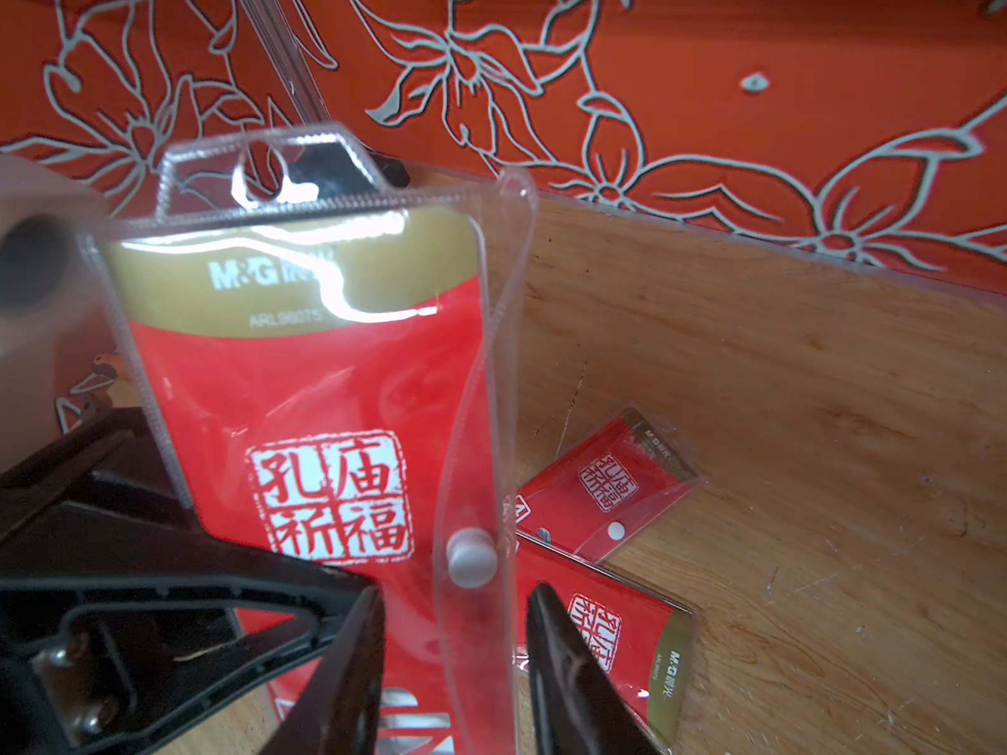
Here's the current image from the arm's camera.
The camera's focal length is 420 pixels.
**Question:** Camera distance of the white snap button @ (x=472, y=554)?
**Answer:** approximately 10.3 centimeters

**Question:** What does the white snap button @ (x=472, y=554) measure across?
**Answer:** approximately 1.2 centimeters

